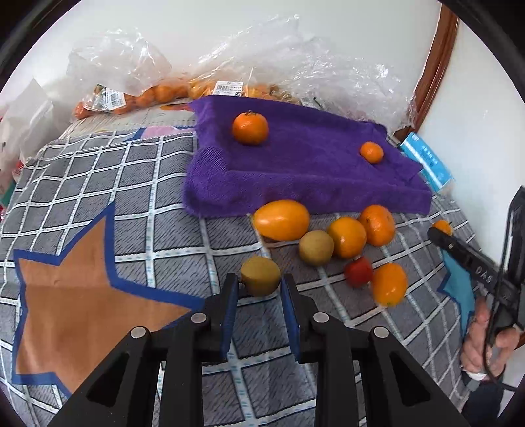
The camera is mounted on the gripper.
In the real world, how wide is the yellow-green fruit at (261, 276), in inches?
0.9 in
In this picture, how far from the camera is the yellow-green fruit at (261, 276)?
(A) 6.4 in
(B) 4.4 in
(B)
